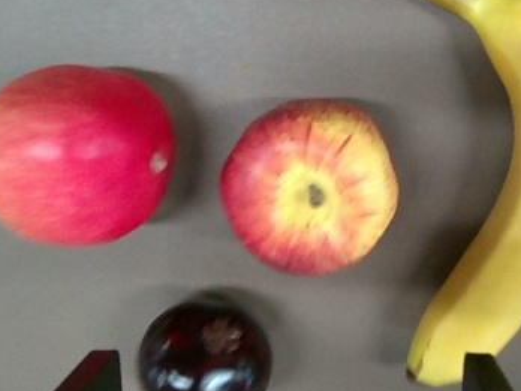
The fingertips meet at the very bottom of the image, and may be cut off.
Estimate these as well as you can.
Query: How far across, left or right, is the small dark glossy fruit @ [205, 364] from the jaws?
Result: 4.2cm left
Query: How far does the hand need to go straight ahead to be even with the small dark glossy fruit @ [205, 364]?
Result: 8.2cm
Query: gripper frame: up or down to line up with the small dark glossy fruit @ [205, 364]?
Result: down
